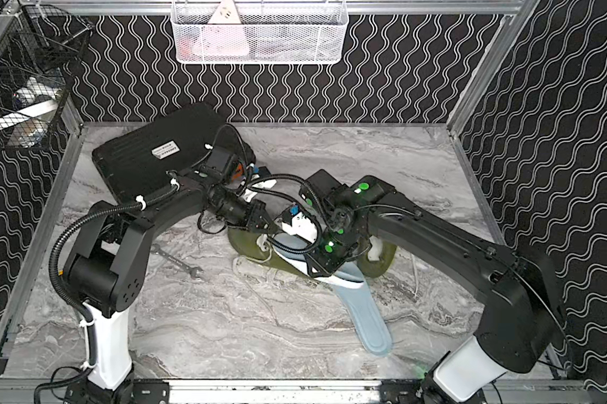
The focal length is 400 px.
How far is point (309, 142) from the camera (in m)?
1.19
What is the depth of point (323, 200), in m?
0.66
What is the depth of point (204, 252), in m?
0.97
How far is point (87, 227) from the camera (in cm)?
53.4
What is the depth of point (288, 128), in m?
1.23
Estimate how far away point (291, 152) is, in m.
1.17
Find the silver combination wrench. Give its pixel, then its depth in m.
(195, 271), 0.931 m
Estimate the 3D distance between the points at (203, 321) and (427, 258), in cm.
52.3
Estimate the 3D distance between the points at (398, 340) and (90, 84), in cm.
104.0
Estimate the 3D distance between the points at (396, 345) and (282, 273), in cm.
27.7
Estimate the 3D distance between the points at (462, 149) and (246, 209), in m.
0.81
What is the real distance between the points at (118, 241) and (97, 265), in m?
0.05
